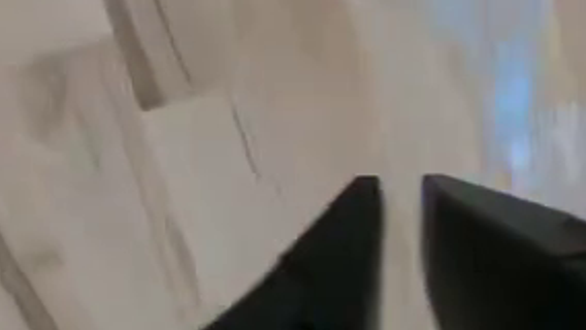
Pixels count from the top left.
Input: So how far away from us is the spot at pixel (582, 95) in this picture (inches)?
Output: The spot at pixel (582, 95) is at a depth of 11 in.
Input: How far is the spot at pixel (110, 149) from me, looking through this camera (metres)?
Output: Along the camera's viewing axis, the spot at pixel (110, 149) is 0.26 m out.
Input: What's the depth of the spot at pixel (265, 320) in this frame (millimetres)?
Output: In this image, the depth of the spot at pixel (265, 320) is roughly 64 mm.
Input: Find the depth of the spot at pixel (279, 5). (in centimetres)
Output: The camera sees the spot at pixel (279, 5) at a depth of 26 cm.
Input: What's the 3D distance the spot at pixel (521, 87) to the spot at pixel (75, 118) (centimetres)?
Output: The segment joining the spot at pixel (521, 87) and the spot at pixel (75, 118) has a length of 18 cm.
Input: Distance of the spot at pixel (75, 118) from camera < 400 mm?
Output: yep
